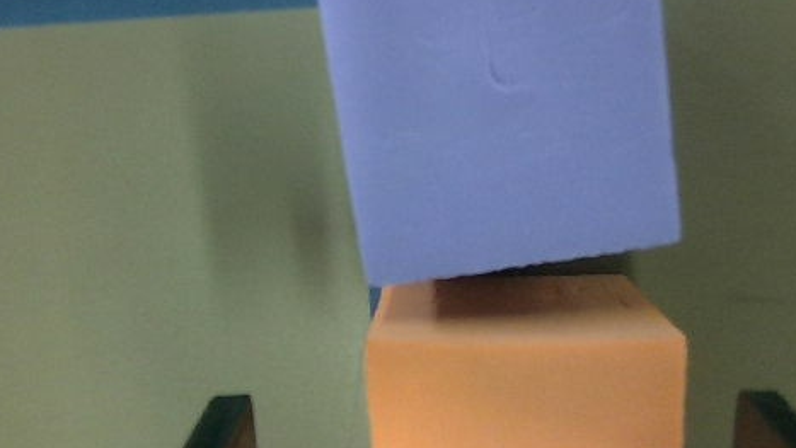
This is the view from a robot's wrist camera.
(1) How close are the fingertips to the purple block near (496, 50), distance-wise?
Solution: Estimated at 7.1 centimeters.
